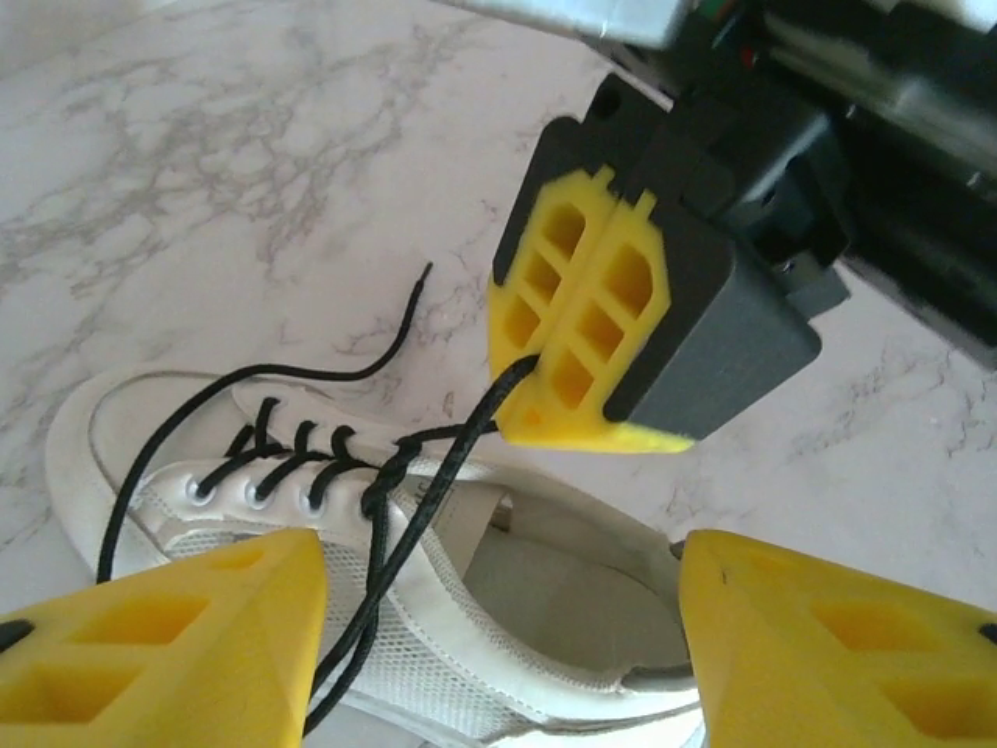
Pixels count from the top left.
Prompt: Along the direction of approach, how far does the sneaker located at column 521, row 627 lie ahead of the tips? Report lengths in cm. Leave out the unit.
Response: 3.8

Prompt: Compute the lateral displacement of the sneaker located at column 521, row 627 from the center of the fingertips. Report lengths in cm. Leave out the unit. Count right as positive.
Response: 0.5

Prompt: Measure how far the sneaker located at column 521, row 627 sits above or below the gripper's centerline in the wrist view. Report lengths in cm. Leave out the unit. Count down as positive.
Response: 6.5

